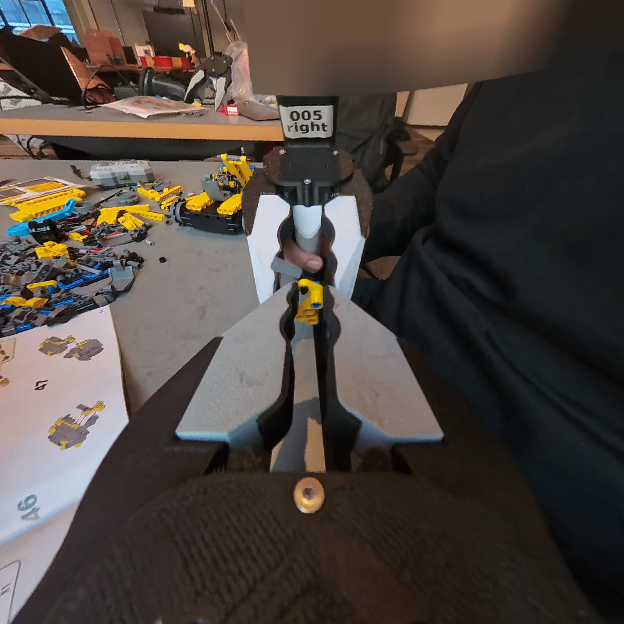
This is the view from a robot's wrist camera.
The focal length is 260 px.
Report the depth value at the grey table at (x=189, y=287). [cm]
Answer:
29.3
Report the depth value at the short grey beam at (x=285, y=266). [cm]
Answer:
17.0
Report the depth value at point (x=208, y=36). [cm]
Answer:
360.4
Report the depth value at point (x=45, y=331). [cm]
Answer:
23.7
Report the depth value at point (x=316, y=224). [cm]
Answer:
22.6
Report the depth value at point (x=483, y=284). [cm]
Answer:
19.3
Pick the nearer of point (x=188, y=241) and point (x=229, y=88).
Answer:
point (x=188, y=241)
